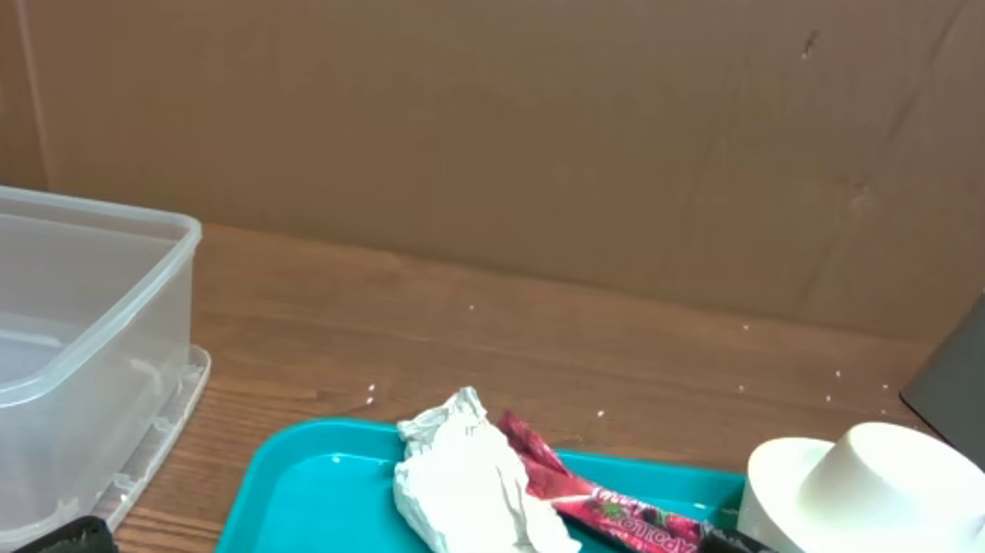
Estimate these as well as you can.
Q: If a tape measure were stretched from the snack wrapper at <611, 512> to the crumpled tissue at <462, 494>, which way would it unroll in the image, right or left?
(a) right (b) left
A: b
Q: A card covers exactly one half of the image, right or left. Which half must it be if the part of the teal tray at <276, 503> is hidden?
(a) right (b) left
A: b
Q: If the teal tray at <276, 503> had to be moved to sit on the centre marker, should it go left or right?
(a) left (b) right
A: b
Q: Which piece, left or right, would the crumpled tissue at <462, 494> land in if the picture were sliced top to bottom at a point between the snack wrapper at <611, 512> and the crumpled tissue at <462, 494>?
(a) right (b) left
A: b
